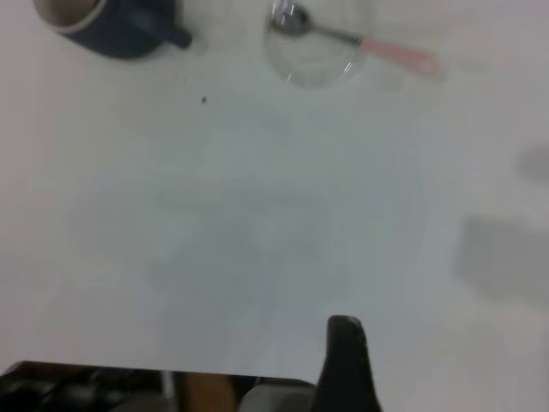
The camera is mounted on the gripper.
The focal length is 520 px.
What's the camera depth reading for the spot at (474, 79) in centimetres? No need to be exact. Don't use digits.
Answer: Thirty-seven centimetres.
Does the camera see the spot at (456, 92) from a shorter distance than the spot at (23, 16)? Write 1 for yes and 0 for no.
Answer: 1
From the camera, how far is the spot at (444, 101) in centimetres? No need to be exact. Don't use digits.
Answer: Thirty-eight centimetres.
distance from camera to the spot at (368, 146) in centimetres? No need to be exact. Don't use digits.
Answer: Forty centimetres.
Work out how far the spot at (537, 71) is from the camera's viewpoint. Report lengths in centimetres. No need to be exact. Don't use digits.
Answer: Thirty-six centimetres.
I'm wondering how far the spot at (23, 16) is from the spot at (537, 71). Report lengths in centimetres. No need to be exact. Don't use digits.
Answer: Forty-eight centimetres.
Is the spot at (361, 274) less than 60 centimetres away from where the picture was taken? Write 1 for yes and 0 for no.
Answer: 1
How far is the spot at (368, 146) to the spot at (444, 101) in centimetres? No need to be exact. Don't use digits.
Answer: Six centimetres.
